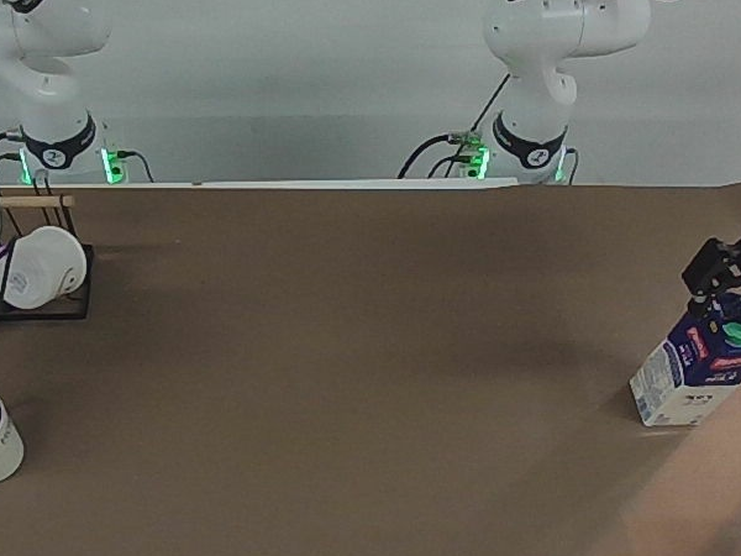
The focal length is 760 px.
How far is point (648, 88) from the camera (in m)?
1.858
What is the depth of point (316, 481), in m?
0.945
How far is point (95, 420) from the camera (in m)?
0.990
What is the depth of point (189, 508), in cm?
92.1
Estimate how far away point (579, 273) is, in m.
1.144
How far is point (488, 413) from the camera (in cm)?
100.9
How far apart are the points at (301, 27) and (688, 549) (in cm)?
131.6
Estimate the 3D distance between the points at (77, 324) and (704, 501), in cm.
86.0
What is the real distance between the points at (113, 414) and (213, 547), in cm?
22.8
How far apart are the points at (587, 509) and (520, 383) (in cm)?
19.0
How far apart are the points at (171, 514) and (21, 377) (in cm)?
29.3
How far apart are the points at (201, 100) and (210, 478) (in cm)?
117.8
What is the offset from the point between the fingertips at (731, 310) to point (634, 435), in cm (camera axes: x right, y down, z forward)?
-3.8, 15.8, 15.6
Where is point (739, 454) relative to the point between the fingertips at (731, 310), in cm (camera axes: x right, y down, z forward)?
9.3, 18.0, 14.6
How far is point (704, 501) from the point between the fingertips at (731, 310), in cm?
25.6
